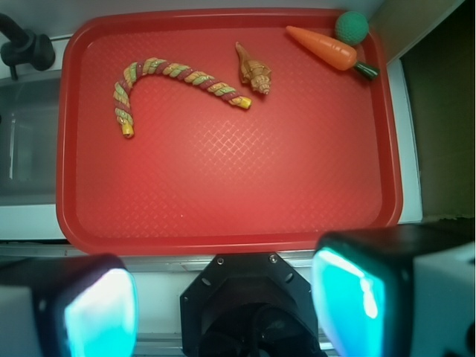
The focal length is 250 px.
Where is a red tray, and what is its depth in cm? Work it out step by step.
Position in the image: (222, 194)
Edge pixels: (58, 135), (394, 127)
Size in pixels = √((394 − 58)² + (135 − 127)²) = 336 px
Physical size ≈ 40.2 cm
Distance from the camera = focal length × physical size ÷ size in pixels = 250 × 40.2 ÷ 336 = 29.9 cm
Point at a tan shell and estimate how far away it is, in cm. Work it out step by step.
Position in the image: (254, 69)
Edge pixels: (242, 79), (258, 60)
Size in pixels = √((258 − 242)² + (79 − 60)²) = 25 px
Physical size ≈ 2.8 cm
Distance from the camera = focal length × physical size ÷ size in pixels = 250 × 2.8 ÷ 25 = 28.0 cm
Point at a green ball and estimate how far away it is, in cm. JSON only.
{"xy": [352, 27], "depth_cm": 28.3}
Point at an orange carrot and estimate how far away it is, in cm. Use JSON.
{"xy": [328, 47], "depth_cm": 28.9}
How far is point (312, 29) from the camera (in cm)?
30.7
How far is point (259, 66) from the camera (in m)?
0.281
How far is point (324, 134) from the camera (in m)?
0.299
